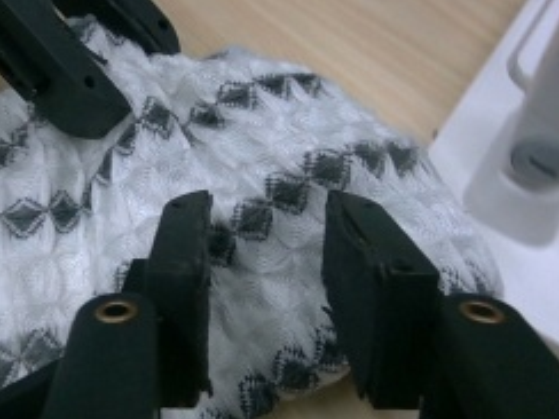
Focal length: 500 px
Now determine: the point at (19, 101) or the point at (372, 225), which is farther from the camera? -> the point at (19, 101)
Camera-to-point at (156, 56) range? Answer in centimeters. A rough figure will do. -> roughly 12cm
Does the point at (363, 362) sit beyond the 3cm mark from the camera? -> yes
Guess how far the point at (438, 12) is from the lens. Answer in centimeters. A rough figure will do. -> roughly 21cm
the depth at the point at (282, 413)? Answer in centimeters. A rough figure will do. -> roughly 12cm
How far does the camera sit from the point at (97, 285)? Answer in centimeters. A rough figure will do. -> roughly 9cm
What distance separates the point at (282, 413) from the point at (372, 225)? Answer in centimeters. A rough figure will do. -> roughly 6cm
